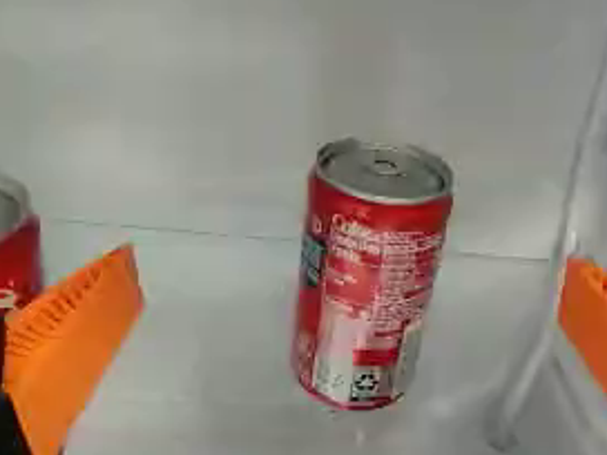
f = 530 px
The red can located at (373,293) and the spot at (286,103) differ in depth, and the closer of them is the red can located at (373,293).
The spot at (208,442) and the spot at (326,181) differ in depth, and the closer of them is the spot at (326,181).
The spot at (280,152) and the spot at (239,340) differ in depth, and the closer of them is the spot at (280,152).
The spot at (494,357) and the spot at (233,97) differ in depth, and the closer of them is the spot at (233,97).
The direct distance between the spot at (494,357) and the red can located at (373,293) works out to 23.2 centimeters.
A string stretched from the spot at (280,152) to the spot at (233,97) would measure 4.4 centimeters.
